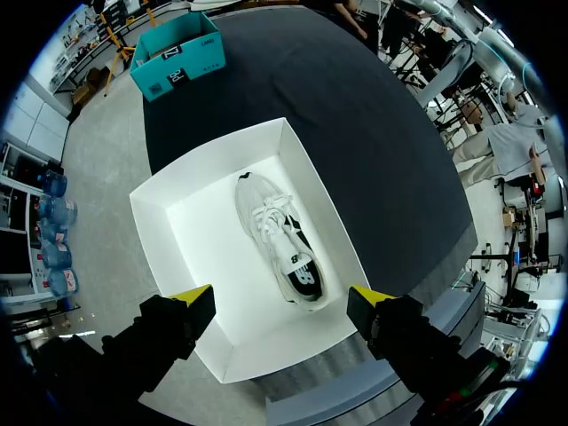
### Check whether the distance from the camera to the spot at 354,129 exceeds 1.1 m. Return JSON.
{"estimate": false}

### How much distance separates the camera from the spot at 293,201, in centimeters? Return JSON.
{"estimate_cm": 41.5}

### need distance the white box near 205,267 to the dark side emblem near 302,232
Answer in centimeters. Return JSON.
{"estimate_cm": 22.2}

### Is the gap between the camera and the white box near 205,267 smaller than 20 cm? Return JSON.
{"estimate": false}

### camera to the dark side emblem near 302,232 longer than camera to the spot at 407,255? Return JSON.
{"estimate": false}

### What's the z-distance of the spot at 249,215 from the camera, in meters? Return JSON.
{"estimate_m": 0.336}

